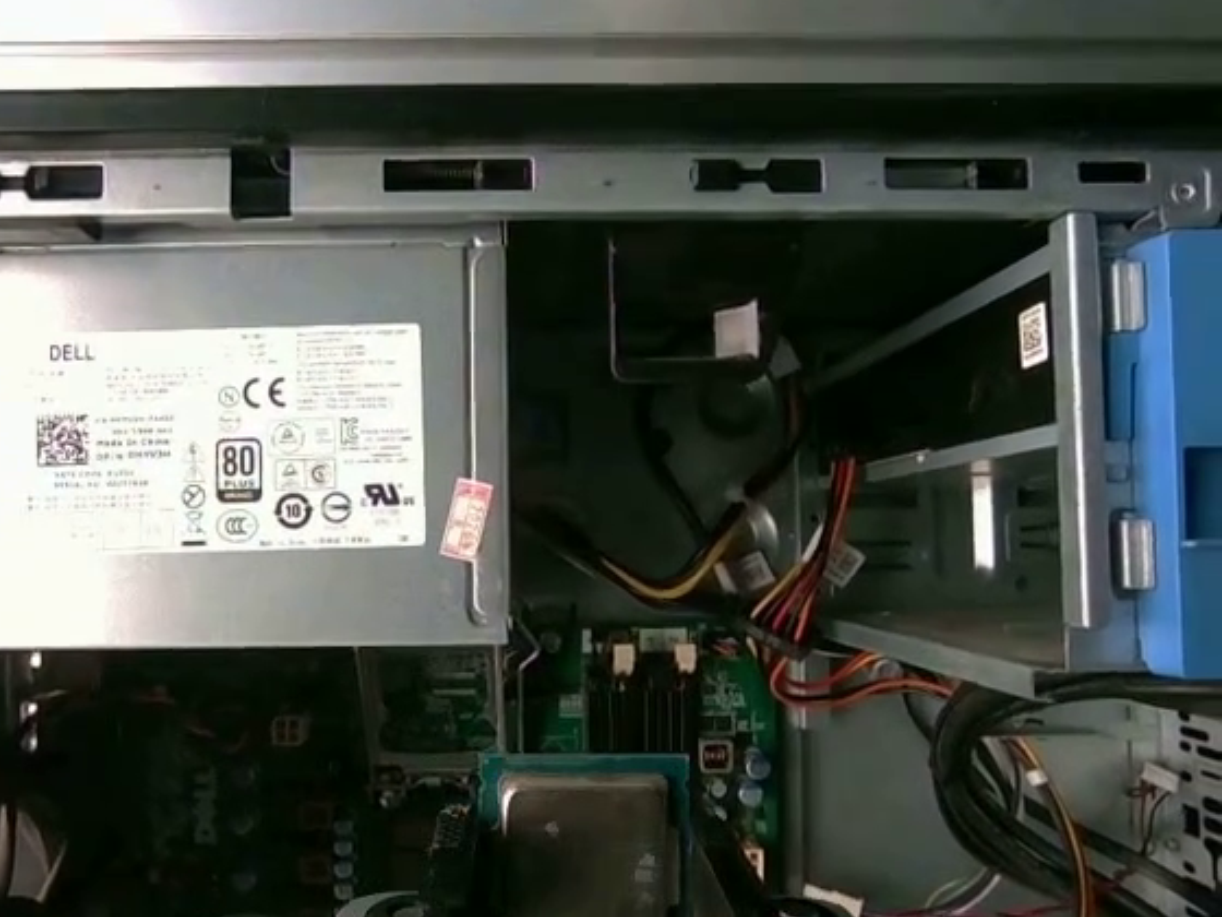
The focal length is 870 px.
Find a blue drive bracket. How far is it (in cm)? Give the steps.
Location: (1161, 466)
Opposite edges: (1165, 234), (1165, 671)
Apparent span = 671 - 234 = 437 px
True span ≈ 8.0 cm
Depth = focal length * true span / apparent span = 870 * 8.0 / 437 = 15.9 cm
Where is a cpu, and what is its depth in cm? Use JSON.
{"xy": [583, 863], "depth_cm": 15.2}
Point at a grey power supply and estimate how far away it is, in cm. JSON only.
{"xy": [177, 474], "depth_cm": 16.4}
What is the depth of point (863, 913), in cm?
30.2
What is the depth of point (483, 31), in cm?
15.3
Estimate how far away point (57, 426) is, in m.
0.164
